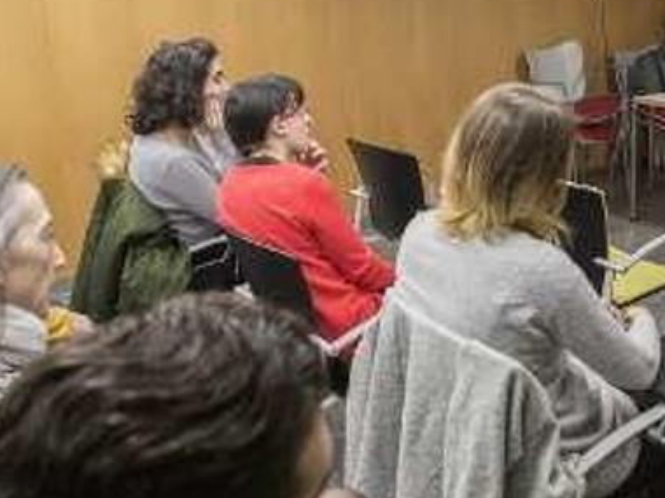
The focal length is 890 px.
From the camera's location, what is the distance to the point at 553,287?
5.05 ft

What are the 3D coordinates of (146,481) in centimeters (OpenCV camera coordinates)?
(-11, 14, 59)

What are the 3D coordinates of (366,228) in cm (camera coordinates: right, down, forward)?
(19, -11, 468)

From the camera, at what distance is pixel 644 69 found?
20.0ft

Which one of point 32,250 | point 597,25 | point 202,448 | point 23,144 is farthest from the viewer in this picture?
point 597,25

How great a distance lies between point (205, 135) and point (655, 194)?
12.6ft

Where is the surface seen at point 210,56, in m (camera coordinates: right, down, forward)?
(-0.38, -0.62, 2.93)

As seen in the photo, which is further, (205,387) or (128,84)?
(128,84)

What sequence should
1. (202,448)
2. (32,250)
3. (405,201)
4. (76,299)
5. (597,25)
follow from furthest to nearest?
1. (597,25)
2. (405,201)
3. (76,299)
4. (32,250)
5. (202,448)

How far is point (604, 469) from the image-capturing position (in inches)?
64.6

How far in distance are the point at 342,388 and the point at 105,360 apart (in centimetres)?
180

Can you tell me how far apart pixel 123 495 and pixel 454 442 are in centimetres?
97

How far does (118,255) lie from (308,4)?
3.07 m

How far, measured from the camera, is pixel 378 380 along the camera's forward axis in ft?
5.36

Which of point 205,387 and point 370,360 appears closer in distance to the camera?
point 205,387

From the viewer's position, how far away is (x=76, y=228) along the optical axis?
4.92 m

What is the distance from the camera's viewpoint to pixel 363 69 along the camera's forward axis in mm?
5516

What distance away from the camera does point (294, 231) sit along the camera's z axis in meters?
2.33

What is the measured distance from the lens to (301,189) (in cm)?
232

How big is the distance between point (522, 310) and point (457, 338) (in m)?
0.17

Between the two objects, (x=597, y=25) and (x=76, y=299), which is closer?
(x=76, y=299)

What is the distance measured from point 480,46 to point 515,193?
450 centimetres

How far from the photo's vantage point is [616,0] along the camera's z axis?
6547 mm
